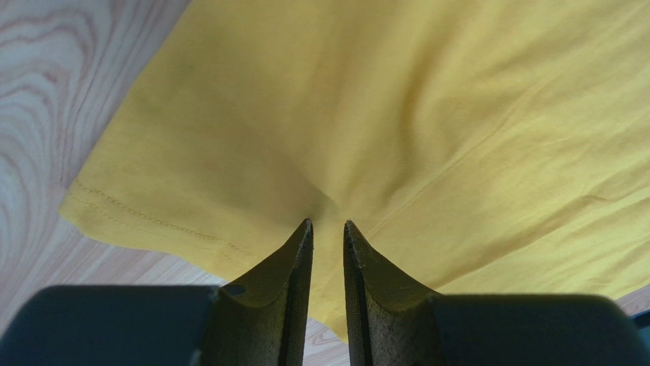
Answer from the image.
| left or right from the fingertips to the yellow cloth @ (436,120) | right |
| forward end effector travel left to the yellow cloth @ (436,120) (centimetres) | 3 |
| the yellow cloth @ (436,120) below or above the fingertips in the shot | above |
